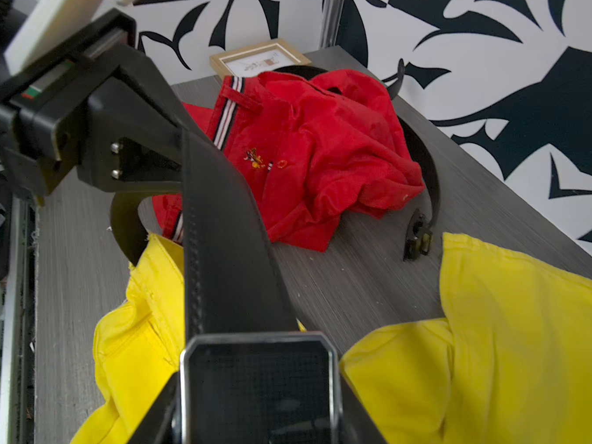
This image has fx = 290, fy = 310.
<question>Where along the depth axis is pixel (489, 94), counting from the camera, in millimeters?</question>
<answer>About 536 millimeters</answer>
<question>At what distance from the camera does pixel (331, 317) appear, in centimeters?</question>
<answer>About 36.7 centimeters</answer>
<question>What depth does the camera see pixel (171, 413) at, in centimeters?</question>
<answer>About 6.4 centimeters</answer>
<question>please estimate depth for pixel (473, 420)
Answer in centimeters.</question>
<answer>About 29.4 centimeters</answer>
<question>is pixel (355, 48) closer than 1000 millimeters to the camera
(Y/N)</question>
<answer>Y</answer>
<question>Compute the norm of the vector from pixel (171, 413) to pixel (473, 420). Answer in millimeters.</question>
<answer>About 324 millimeters</answer>
